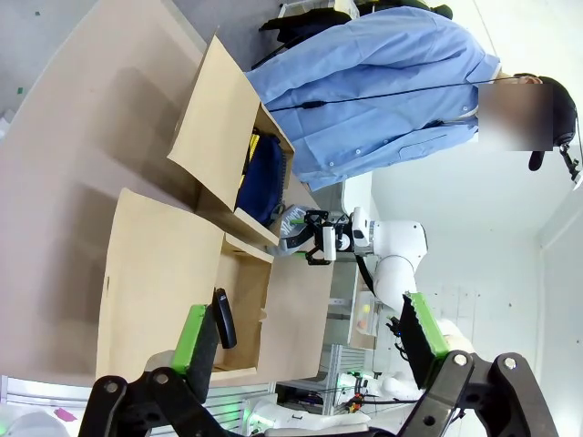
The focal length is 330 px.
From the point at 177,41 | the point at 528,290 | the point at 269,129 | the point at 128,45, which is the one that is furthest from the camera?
the point at 528,290

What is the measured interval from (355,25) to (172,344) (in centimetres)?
74.6

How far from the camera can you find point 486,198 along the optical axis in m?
2.88

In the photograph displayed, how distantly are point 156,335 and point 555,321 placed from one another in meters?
3.51

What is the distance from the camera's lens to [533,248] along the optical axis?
2.97 metres

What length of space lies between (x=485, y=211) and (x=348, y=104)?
2.91m

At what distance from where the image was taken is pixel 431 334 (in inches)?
4.04

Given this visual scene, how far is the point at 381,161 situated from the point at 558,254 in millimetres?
3031

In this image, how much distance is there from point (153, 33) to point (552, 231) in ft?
12.43

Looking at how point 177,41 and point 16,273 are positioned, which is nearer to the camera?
point 16,273

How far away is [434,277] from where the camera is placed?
328.3 centimetres

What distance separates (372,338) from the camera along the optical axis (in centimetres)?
239.8

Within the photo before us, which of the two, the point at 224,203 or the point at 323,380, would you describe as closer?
the point at 224,203

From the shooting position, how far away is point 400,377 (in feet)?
6.24

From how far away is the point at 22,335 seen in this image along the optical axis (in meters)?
0.28

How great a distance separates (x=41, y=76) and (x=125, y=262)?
26.5cm

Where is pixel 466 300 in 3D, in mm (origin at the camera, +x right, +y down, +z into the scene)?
(1811, 799, 3024)

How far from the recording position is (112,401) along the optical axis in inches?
3.11

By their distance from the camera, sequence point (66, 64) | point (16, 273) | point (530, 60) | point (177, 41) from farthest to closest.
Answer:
point (530, 60) > point (177, 41) > point (66, 64) > point (16, 273)

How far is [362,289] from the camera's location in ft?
6.98

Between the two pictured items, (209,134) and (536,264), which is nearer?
(209,134)

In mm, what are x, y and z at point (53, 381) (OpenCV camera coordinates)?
(-306, 202, 310)

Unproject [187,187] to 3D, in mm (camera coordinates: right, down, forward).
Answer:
(-185, -65, 566)
